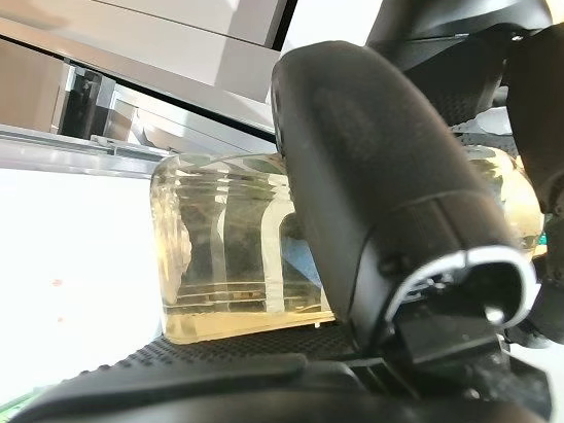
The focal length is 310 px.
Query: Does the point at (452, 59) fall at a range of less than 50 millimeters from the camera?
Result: Nope
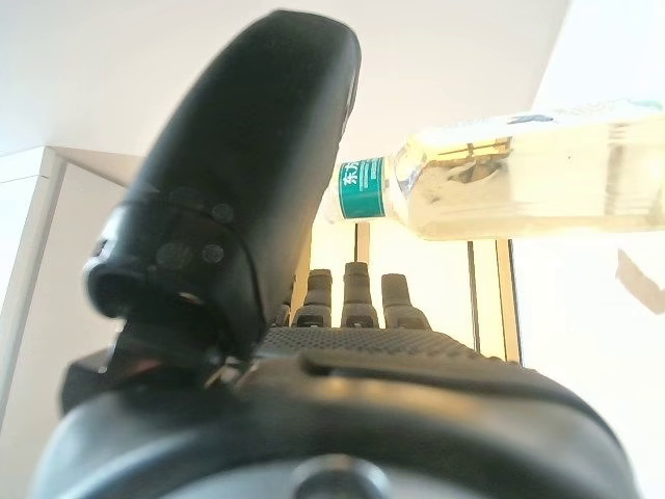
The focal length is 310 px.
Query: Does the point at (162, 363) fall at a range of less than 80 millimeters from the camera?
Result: Yep
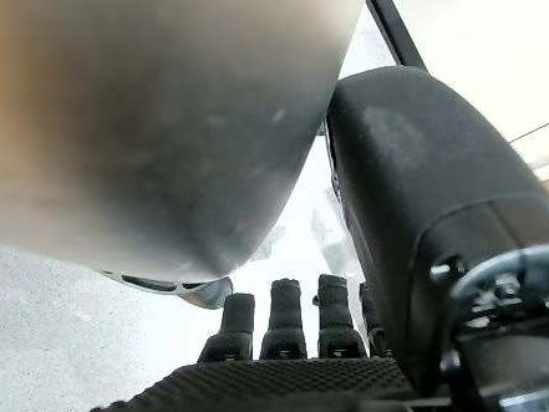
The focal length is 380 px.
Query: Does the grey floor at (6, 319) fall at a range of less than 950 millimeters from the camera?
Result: Yep
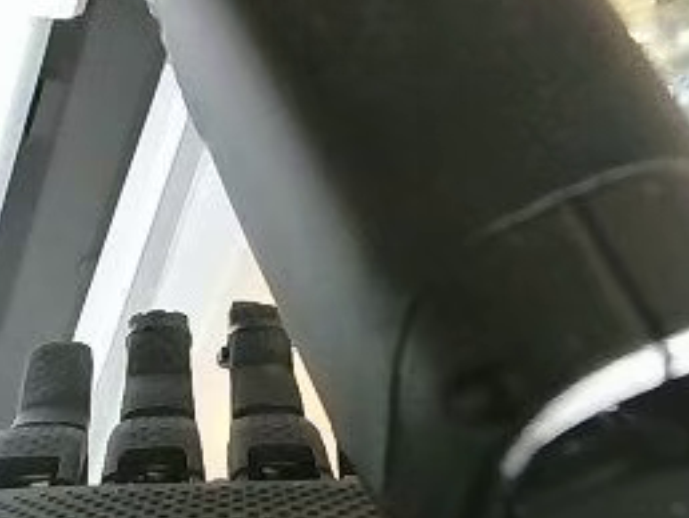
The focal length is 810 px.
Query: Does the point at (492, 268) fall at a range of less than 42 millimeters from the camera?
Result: Nope
